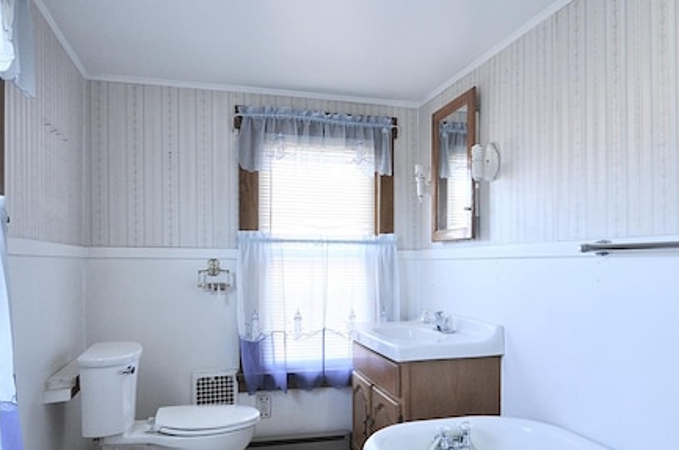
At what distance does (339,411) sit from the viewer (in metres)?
3.11

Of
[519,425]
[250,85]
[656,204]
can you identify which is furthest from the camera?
[250,85]

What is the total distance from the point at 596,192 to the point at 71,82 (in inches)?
101

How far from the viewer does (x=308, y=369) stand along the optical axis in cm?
301

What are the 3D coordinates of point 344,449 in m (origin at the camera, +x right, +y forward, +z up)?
(0.03, 2.99, -1.43)

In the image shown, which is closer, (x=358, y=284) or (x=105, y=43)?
(x=105, y=43)

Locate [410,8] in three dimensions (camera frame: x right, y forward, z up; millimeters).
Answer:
(303, 2139, 917)

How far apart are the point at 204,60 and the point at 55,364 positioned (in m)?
1.70

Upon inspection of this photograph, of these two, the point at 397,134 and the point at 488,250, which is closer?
the point at 488,250

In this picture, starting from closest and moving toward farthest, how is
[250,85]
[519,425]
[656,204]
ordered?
[656,204]
[519,425]
[250,85]

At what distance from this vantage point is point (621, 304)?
5.51ft

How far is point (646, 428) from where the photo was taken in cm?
155

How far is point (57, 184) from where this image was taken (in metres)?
2.30

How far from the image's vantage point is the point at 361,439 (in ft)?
9.01

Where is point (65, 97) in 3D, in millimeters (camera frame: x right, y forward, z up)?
(-1358, 2465, 622)

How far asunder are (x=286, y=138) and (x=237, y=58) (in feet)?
1.93

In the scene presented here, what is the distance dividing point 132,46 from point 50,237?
3.42 ft

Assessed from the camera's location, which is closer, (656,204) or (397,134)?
(656,204)

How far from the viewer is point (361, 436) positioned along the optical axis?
274 cm

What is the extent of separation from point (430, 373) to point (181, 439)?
3.94 ft

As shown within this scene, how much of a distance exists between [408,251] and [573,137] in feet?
4.94

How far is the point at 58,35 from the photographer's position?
2.37m

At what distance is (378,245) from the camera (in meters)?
3.18
